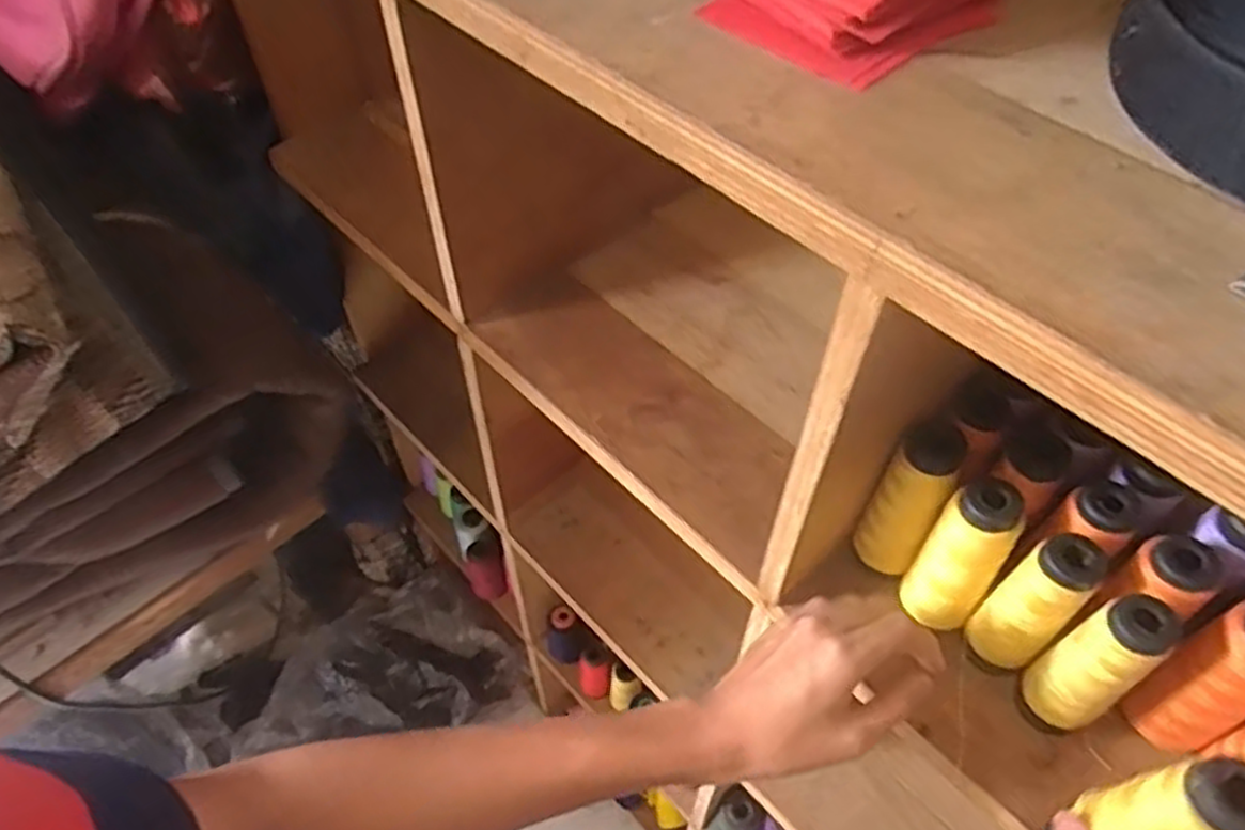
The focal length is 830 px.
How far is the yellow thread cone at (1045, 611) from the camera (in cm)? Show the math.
Opposite edges: (1092, 542), (979, 664)
Actual size ~ 9.3 cm
Size in the image = sqrt((1092 - 979)**2 + (664 - 542)**2) = 166 px
Distance = focal length * actual size / size in the image = 830 * 9.3 / 166 = 46.5 cm
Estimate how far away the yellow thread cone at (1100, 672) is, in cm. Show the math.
Opposite edges: (1032, 722), (1165, 604)
Actual size ~ 9.5 cm
Size in the image = sqrt((1165 - 1032)**2 + (722 - 604)**2) = 178 px
Distance = focal length * actual size / size in the image = 830 * 9.5 / 178 = 44.3 cm
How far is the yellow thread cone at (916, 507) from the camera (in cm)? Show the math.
Opposite edges: (952, 420), (869, 572)
Actual size ~ 10.4 cm
Size in the image = sqrt((952 - 869)**2 + (572 - 420)**2) = 173 px
Distance = focal length * actual size / size in the image = 830 * 10.4 / 173 = 49.9 cm
